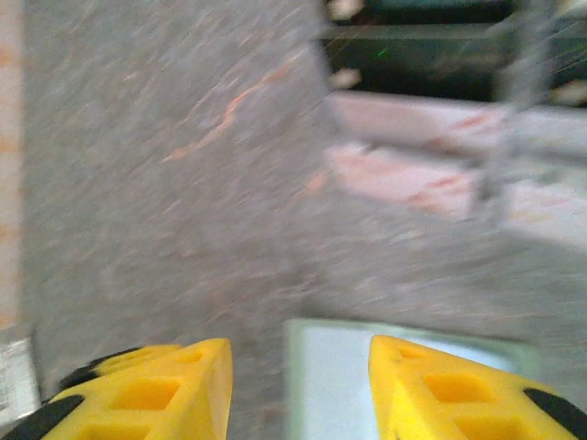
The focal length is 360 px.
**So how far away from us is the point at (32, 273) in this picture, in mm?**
~548 millimeters.

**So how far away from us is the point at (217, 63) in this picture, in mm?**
~336 millimeters.

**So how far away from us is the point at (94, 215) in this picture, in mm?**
~452 millimeters.

